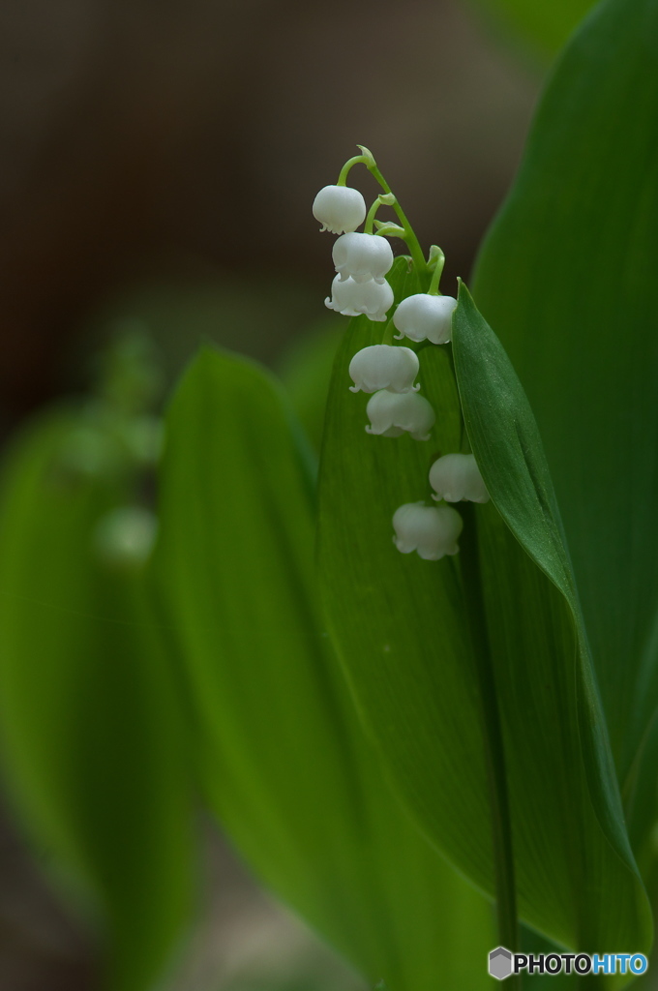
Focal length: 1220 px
Operator: Give an estimate of the overall length of the cluster of white flower @ (397, 363). I need it in cm. Round it.
Robot: 5 centimeters
